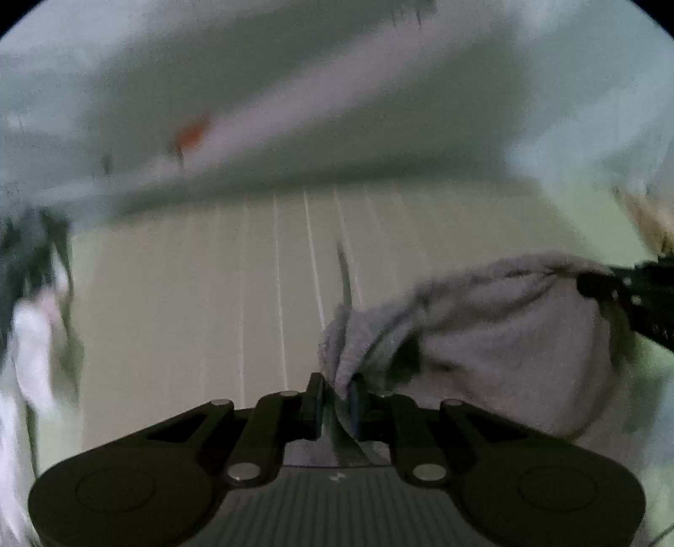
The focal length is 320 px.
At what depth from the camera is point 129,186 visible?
32.0 cm

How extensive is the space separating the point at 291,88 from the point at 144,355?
1.013 feet

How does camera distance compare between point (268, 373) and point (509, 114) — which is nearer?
point (268, 373)

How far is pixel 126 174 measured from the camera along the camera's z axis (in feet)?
0.994

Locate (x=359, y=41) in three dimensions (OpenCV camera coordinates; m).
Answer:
(0.021, -0.257, 0.223)

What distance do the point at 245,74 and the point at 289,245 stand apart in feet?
0.637

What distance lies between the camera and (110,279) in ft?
1.078

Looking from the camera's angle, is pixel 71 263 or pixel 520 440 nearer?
pixel 520 440

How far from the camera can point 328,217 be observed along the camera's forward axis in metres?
0.363

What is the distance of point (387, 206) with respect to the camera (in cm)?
37.2

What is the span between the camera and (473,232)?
1.140ft

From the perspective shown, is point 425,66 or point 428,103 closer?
point 425,66

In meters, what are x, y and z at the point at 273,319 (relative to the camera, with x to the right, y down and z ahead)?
(-0.060, 0.012, 0.291)

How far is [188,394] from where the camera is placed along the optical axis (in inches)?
9.92

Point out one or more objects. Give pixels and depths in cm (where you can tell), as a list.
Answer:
- heaped grey cloth [506, 345]
- pale gridded mat [190, 316]: 29.6 cm

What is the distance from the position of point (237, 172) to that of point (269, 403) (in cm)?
32.9

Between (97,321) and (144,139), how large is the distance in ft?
0.721

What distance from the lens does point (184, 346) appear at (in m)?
0.277
